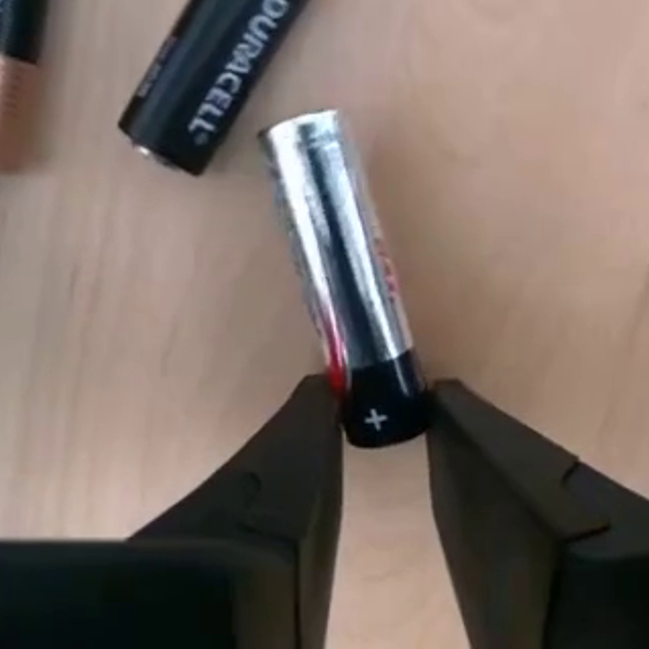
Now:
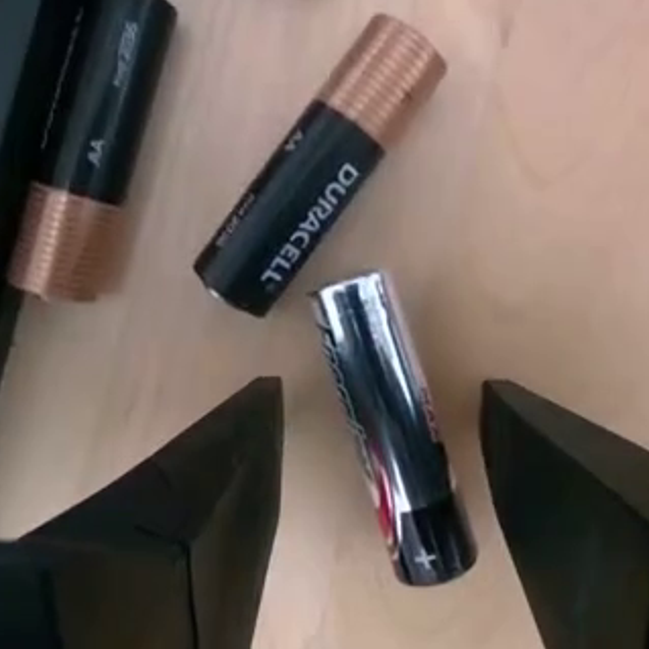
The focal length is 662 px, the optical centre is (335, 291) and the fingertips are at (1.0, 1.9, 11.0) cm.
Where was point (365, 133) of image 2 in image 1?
out of view
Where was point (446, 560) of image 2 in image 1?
[396, 422]
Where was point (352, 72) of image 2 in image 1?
out of view
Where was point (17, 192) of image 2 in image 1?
out of view
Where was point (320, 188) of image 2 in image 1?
[245, 22]
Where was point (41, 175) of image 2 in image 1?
out of view
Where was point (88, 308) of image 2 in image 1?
[13, 180]
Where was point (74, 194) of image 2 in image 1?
out of view
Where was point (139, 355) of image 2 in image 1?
[75, 229]
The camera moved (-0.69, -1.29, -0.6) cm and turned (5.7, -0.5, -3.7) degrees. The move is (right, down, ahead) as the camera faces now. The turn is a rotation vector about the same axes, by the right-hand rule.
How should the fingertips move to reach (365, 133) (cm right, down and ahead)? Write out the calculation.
In image 1: out of view, so can't triangulate
Estimated depth ≈ 10.1 cm
Right of the camera = (x − centre x) × depth ÷ focal length = (365 − 335) × 10.1 ÷ 662 = 0.5 cm
Down from the camera = (y − centre y) × depth ÷ focal length = (133 − 291) × 10.1 ÷ 662 = -2.4 cm
Offset = (right, down, depth) − fingertips = (0.5, -2.4, 10.1) − (1.0, 1.9, 11.0) = (-0.5, -4.3, -0.9) cm
Between the fingers? no
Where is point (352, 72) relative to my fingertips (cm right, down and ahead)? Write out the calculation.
In image 1: out of view, so can't triangulate
Estimated depth ≈ 10.1 cm
Right of the camera = (x − centre x) × depth ÷ focal length = (352 − 335) × 10.1 ÷ 662 = 0.3 cm
Down from the camera = (y − centre y) × depth ÷ focal length = (72 − 291) × 10.1 ÷ 662 = -3.3 cm
Offset = (right, down, depth) − fingertips = (0.3, -3.3, 10.1) − (1.0, 1.9, 11.0) = (-0.7, -5.2, -0.9) cm
Between the fingers? no
